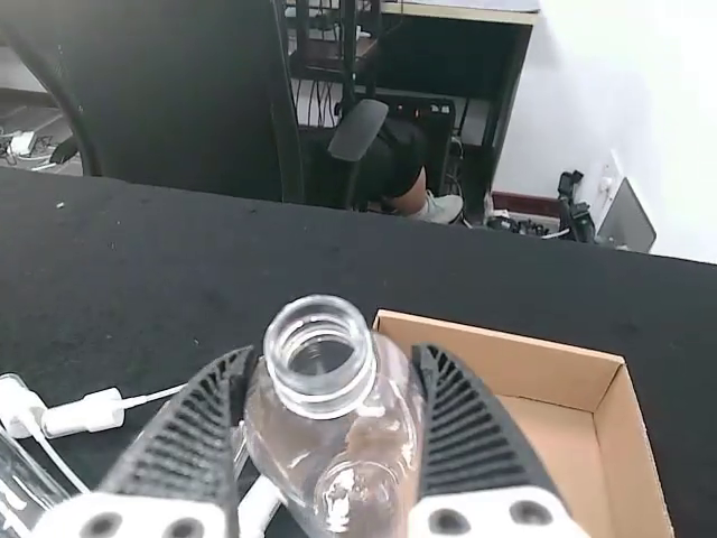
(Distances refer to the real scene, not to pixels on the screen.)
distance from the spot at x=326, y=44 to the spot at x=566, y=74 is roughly 68.0 cm
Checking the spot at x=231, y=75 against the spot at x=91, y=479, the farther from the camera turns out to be the spot at x=231, y=75.
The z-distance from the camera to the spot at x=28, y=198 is 48.8 cm.
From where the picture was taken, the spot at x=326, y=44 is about 126.7 cm away.
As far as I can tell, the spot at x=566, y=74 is 142.4 cm from the camera.
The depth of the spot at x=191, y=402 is 10.4 cm.
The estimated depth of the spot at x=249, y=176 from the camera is 79.7 cm.
